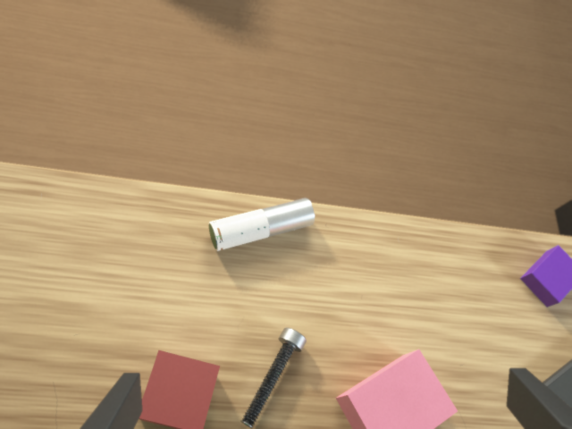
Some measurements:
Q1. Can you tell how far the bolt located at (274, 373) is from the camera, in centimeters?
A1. 27.1 cm

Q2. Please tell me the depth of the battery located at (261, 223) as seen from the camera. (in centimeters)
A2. 30.0 cm

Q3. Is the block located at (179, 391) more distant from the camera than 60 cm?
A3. no

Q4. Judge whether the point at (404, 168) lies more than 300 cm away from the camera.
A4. no

